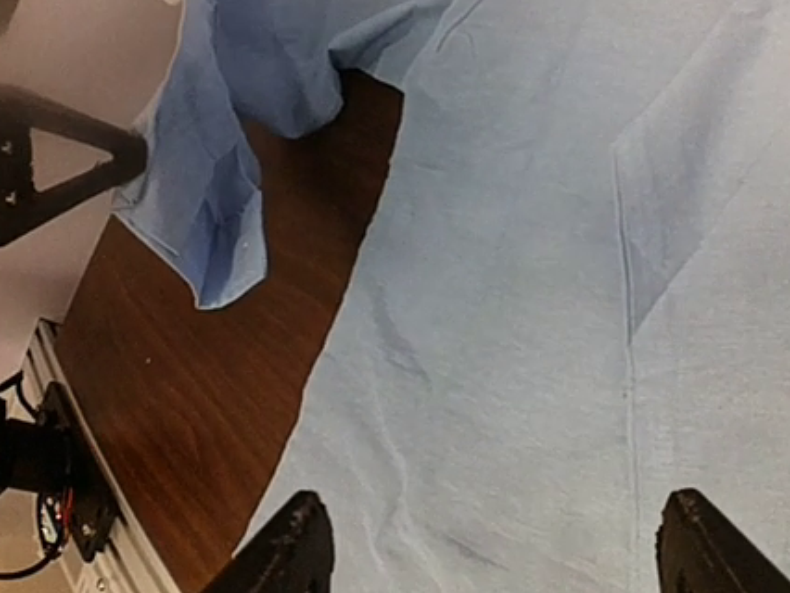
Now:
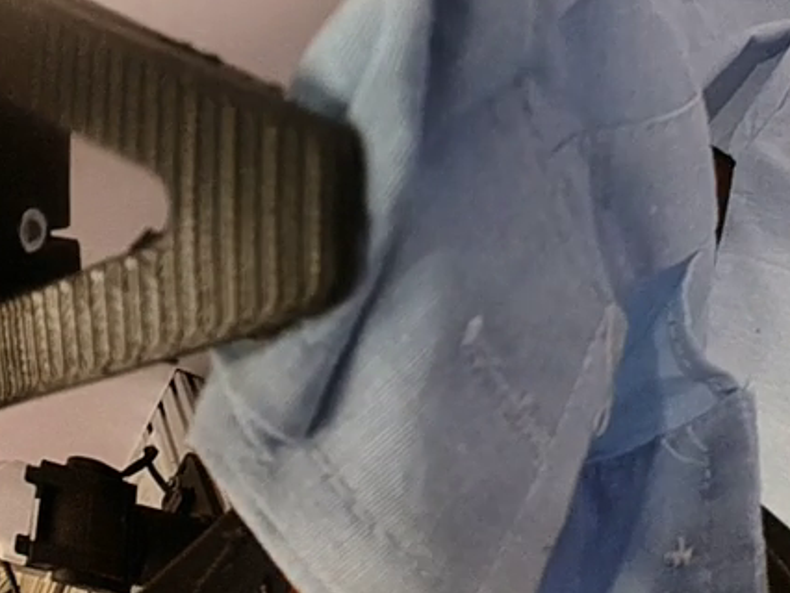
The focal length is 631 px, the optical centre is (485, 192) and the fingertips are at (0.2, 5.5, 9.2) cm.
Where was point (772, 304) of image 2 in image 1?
[421, 195]
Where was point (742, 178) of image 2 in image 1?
[409, 106]
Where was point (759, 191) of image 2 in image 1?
[419, 114]
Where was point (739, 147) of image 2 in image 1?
[407, 84]
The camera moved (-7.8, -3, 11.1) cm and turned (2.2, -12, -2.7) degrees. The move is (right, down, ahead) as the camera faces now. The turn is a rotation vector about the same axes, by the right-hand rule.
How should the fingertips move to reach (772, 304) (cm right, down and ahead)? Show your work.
Same point in image 1: (421, 195)
Lens distortion: too large to triangulate
Depth by eye ~ 23.2 cm
Right of the camera ~ 11.5 cm
Down from the camera ~ 4.5 cm
Offset = (right, down, depth) - fingertips = (11.5, 4.5, 23.2) - (0.2, 5.5, 9.2) = (11.3, -1.0, 14.0) cm
Between the fingers? no
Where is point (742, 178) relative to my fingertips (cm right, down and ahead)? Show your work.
Same point in image 1: (409, 106)
Lens distortion: too large to triangulate
Depth by eye ~ 26.3 cm
Right of the camera ~ 11.4 cm
Down from the camera ~ -0.6 cm
Offset = (right, down, depth) - fingertips = (11.4, -0.6, 26.3) - (0.2, 5.5, 9.2) = (11.2, -6.1, 17.1) cm
Between the fingers? no
